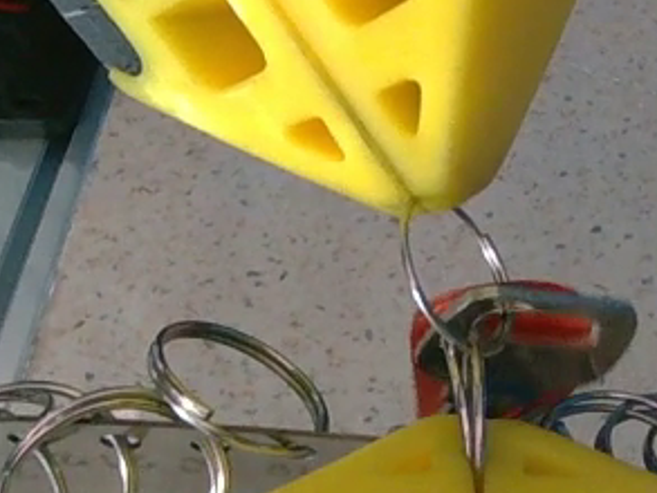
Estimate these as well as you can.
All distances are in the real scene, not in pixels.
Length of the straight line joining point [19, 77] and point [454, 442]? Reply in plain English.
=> Close to 0.323 m.
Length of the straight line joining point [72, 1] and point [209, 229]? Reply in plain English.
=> Close to 0.235 m.
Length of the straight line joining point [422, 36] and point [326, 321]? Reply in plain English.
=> Close to 0.228 m.
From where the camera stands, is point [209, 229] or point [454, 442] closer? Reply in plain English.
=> Point [454, 442], I think.
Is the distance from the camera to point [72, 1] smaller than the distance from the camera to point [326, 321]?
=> Yes.
